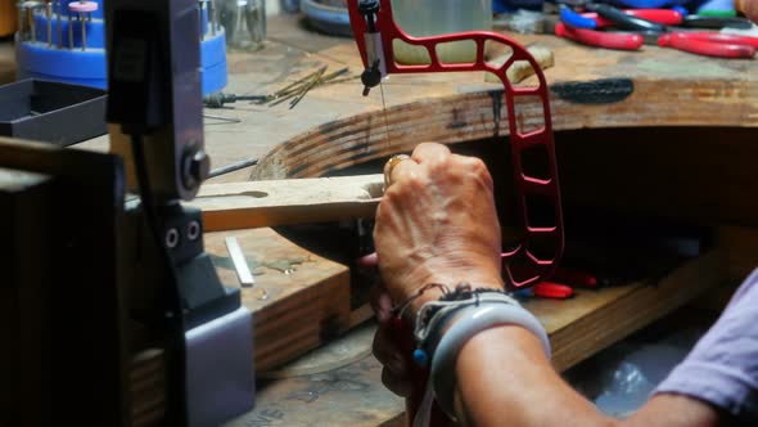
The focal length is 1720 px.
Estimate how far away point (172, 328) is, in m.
0.911
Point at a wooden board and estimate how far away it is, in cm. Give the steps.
Location: (289, 201)
Endpoints: (192, 203), (382, 190)
Span in pixels = sqrt((382 - 192)^2 + (203 - 190)^2) = 190 px
True span: about 11.8 cm
Distance = focal length * true span / span in pixels = 1720 * 11.8 / 190 = 106.8 cm
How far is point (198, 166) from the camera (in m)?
0.916
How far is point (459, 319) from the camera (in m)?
0.990
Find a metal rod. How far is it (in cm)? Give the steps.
Location: (239, 263)
Endpoints: (229, 237), (249, 287)
Span in pixels = sqrt((249 - 229)^2 + (287 - 237)^2) = 54 px
True span: about 3.3 cm
Distance = focal length * true span / span in pixels = 1720 * 3.3 / 54 = 105.1 cm
